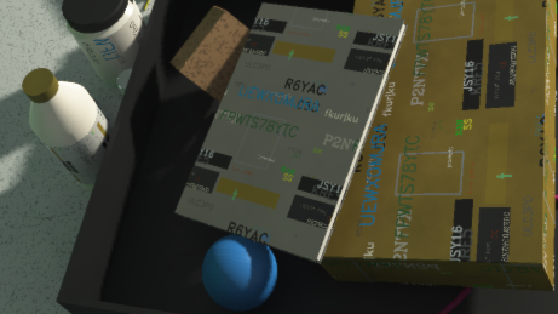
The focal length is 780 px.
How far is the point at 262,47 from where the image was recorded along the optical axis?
74.5 cm

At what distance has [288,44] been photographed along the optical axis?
73.3 centimetres

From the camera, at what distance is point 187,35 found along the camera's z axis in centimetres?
88.2

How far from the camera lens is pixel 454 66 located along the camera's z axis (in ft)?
2.317

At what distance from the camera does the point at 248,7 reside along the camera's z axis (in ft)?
2.905

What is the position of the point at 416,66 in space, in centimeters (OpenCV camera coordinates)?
(12.6, -8.3, 72.3)

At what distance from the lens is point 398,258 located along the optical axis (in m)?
0.640

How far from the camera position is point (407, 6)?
2.499ft

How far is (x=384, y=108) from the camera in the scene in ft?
2.346

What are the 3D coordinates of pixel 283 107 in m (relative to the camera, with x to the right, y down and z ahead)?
(0.004, -0.045, 0.709)

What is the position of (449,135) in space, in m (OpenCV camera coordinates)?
(0.144, -0.019, 0.674)

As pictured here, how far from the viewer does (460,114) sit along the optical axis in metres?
0.680
